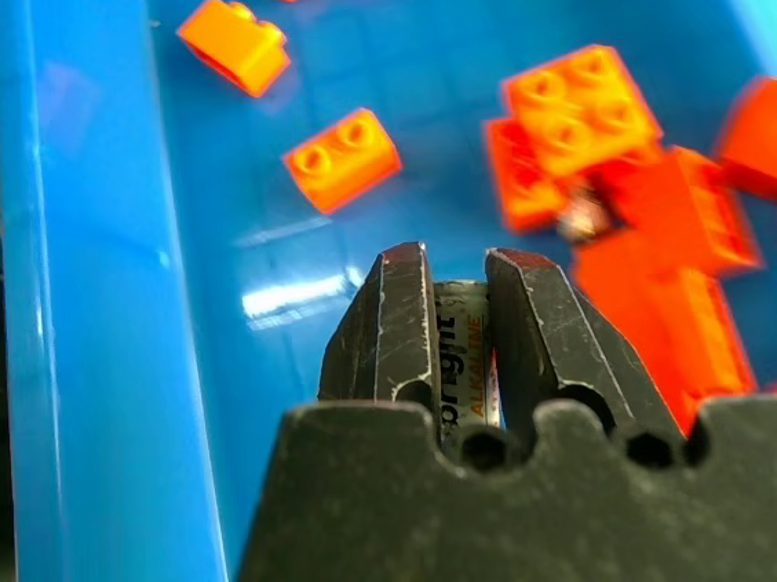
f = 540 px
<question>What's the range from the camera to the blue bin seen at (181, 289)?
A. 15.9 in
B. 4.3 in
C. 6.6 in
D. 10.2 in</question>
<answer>C</answer>
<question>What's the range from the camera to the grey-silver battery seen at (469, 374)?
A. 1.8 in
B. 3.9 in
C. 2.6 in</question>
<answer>B</answer>
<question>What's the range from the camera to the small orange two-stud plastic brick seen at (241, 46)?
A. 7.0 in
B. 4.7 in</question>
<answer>A</answer>
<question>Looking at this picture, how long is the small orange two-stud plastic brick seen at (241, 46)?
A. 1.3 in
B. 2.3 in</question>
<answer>A</answer>
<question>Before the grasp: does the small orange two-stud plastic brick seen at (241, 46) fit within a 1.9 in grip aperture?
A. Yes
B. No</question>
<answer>A</answer>
